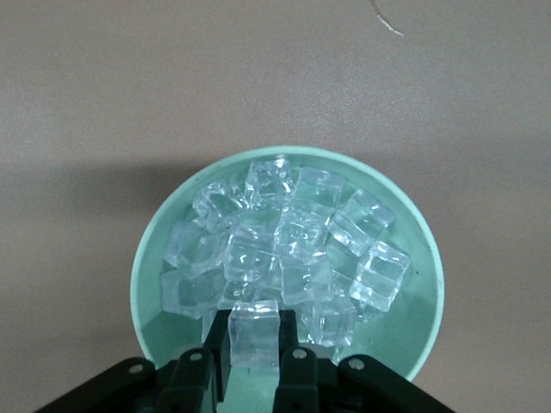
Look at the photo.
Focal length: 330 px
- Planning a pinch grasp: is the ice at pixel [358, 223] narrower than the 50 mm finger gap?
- yes
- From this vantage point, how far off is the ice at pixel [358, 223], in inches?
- Close to 6.2 in.
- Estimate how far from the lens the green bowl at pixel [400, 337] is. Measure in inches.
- Maybe 6.2 in.
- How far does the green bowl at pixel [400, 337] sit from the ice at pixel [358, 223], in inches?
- About 2.3 in, straight-line.
